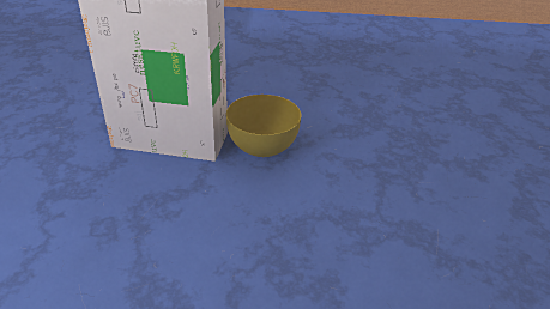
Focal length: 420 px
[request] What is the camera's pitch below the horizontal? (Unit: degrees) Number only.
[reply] 38
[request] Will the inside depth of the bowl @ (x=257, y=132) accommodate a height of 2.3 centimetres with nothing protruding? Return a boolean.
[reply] true
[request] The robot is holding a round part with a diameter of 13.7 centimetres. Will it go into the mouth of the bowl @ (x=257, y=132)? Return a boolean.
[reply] false
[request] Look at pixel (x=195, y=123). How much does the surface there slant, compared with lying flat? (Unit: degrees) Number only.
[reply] 90
